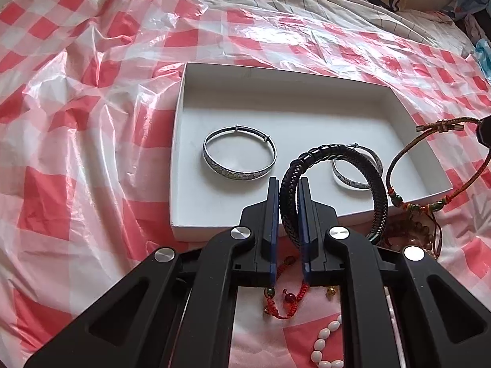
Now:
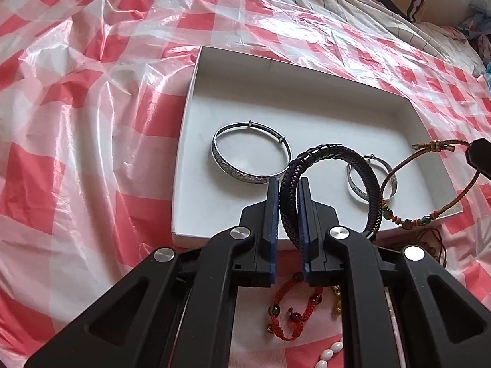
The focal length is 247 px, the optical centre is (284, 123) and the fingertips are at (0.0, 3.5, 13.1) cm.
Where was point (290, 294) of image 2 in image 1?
[283, 277]
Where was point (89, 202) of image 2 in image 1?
[100, 210]
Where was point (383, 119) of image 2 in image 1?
[367, 110]
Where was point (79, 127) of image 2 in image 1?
[85, 147]
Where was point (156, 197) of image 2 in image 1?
[157, 200]
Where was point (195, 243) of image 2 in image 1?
[192, 234]
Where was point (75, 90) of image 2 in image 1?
[77, 115]
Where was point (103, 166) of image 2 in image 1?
[109, 178]
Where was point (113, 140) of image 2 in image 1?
[116, 155]
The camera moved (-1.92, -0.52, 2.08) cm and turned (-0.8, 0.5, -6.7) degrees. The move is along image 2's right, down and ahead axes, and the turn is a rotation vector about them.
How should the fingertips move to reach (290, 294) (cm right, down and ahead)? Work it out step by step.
In image 1: (283, 277)
Lens distortion: too large to triangulate
Estimated depth ≈ 14.1 cm
Right of the camera ≈ 0.4 cm
Down from the camera ≈ 11.9 cm
From the fingertips = (right, down, depth) - fingertips = (0.4, 11.9, 14.1) - (0.0, 3.5, 13.1) = (0.4, 8.4, 1.0) cm
Between the fingers? no
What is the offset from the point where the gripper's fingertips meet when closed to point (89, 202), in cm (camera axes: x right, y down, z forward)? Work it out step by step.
In image 1: (100, 210)
Lens distortion: too large to triangulate
Estimated depth ≈ 12.1 cm
Right of the camera ≈ -13.1 cm
Down from the camera ≈ 5.3 cm
From the fingertips = (right, down, depth) - fingertips = (-13.1, 5.3, 12.1) - (0.0, 3.5, 13.1) = (-13.1, 1.8, -1.0) cm
Between the fingers? no
